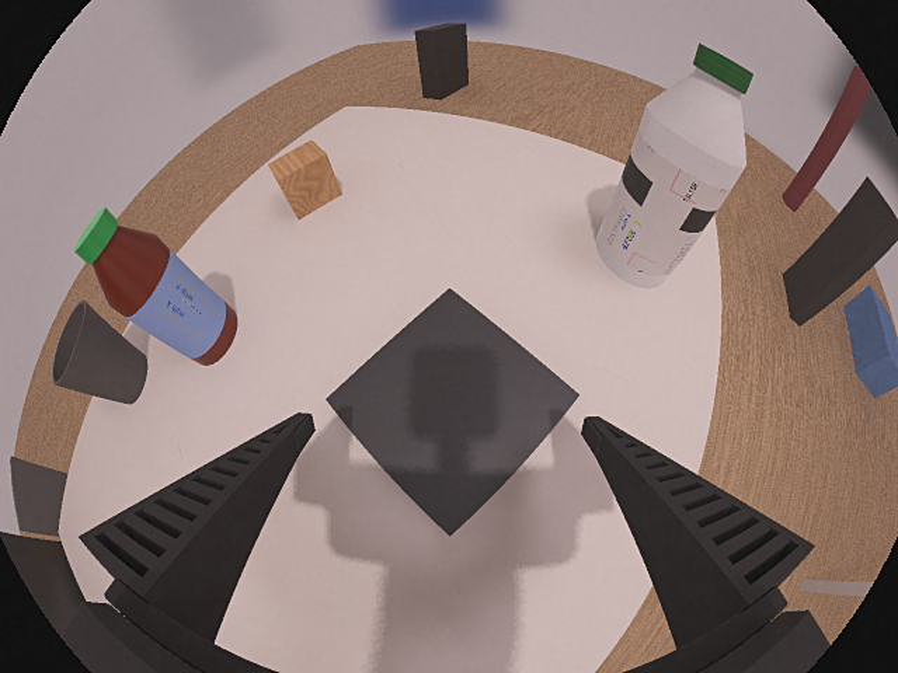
### How far is the bottle at pixel (157, 289) from my fingertips? Say it as you would aloud.
seventeen centimetres

### How far in the gripper's pointing direction does the bottle at pixel (677, 171) lie beyond the fingertips? Say it as you would aloud.
four centimetres

### In the gripper's camera frame: up or down to point at the bottle at pixel (677, 171)?
up

